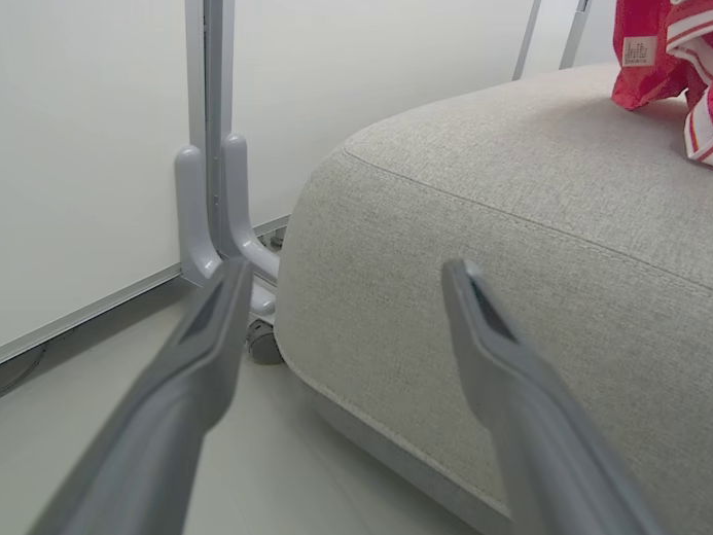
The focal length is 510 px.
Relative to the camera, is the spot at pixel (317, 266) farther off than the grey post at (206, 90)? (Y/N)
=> N
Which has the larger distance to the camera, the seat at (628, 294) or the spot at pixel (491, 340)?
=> The more distant is the seat at (628, 294).
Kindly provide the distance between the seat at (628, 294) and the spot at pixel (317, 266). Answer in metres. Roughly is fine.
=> roughly 0.24 m
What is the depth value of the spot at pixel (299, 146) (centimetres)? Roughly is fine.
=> The spot at pixel (299, 146) sits about 80 cm away.
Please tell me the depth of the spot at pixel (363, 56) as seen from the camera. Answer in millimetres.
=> I'd say 825 mm.
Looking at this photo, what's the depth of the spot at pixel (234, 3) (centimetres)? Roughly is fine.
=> It's roughly 58 cm from the lens.
